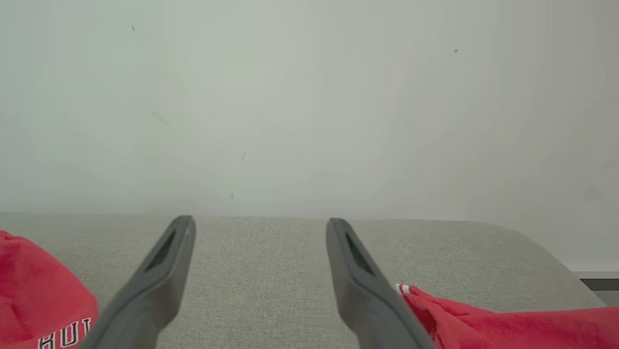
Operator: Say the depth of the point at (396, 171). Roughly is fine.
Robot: 0.71 m.
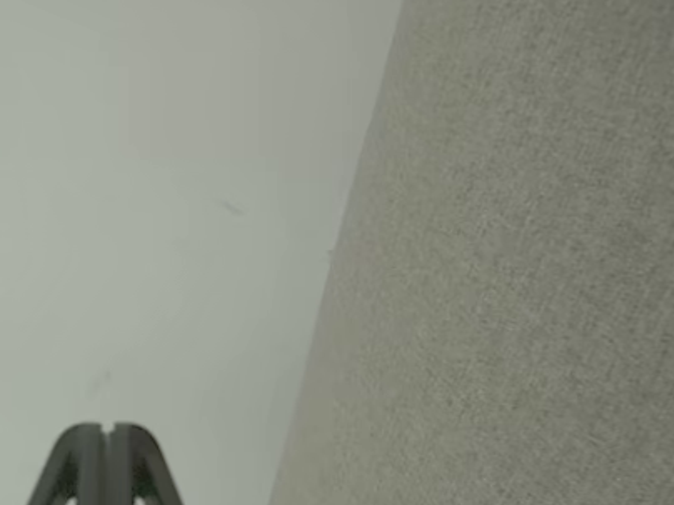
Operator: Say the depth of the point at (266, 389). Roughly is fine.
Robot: 0.73 m.
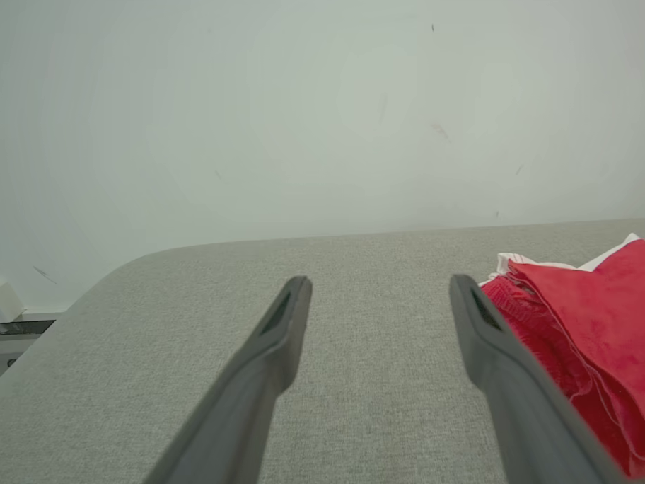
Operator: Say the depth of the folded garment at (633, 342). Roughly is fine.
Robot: 0.18 m.
